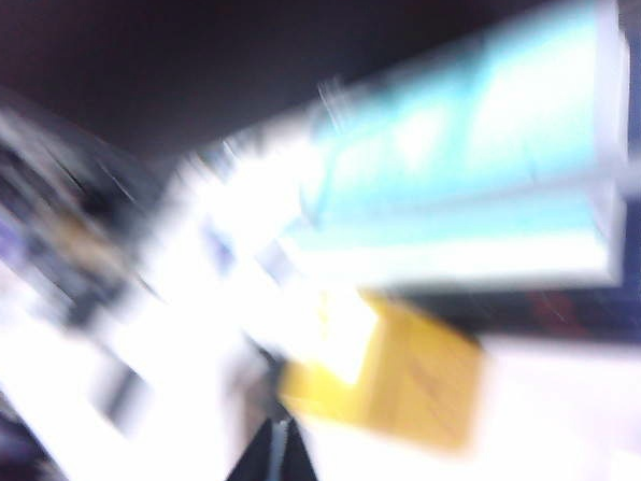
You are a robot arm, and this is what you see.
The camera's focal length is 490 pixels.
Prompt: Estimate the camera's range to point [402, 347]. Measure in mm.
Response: 301mm

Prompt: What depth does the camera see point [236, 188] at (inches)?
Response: 30.0in

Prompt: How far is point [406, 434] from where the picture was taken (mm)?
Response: 301mm

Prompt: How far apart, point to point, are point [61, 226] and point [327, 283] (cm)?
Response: 89.3cm

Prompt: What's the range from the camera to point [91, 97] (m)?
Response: 0.396m

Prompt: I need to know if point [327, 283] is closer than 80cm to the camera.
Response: yes

